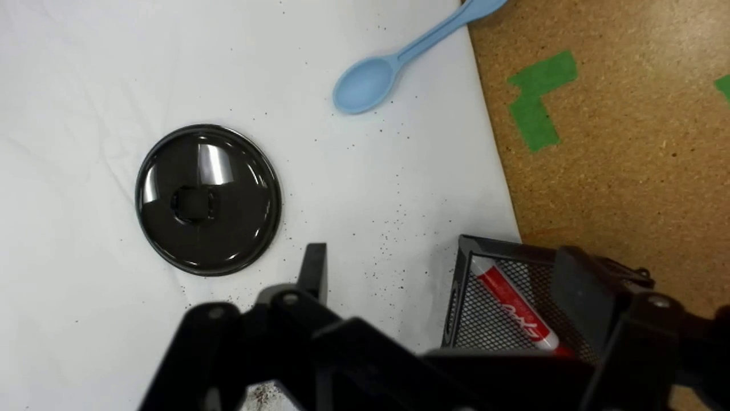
Input: What's the range from the camera to point (x=428, y=327), in inches?
Output: 13.1 in
Input: Estimate the distance from the camera to the dark round lid at (x=239, y=228). (in inches)
Output: 13.1 in
Input: The dark round lid at (x=239, y=228) and the blue spoon at (x=365, y=86): distance, in inches?
Output: 5.8 in
Input: Is the blue spoon at (x=365, y=86) more distant from the camera than 18 in? True or false?
Output: False
